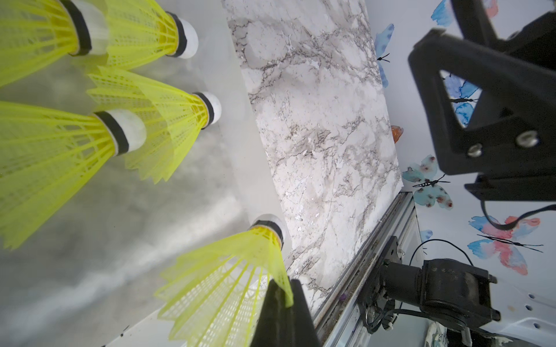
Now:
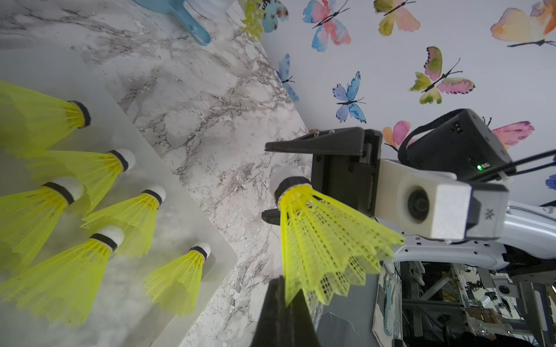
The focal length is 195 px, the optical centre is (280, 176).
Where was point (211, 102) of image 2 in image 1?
[303, 37]
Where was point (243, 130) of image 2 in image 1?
[328, 88]
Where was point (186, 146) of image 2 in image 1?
[263, 71]
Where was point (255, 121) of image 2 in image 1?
[341, 84]
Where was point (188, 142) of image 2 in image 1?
[267, 69]
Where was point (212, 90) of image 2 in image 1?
[307, 23]
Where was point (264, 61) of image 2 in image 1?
[364, 23]
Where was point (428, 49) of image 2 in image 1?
out of view
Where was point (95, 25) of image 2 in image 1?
out of view
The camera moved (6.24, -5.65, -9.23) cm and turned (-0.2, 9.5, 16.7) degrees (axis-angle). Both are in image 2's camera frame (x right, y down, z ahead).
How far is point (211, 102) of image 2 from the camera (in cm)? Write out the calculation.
In image 1: (303, 37)
Lens distortion: small, but non-square pixels can throw off triangulation
Estimated depth ≈ 38.3 cm
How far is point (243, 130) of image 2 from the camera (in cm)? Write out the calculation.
In image 1: (328, 88)
Lens distortion: small
Without the rotation = (328, 88) rotated by (0.2, -9.5, -16.7) degrees = (269, 83)
Parallax in y = 83 - 130 = -47 px
Pixels from centre = 83 - 176 = -93 px
Depth = (focal length · move down - pixels from centre · move ahead) / parallax = (195 · (-5.65) - (-93) · (-9.23)) / (-47) = (-1101.75 - 858.39) / (-47) = -1960.14 / (-47) = 41.7 cm
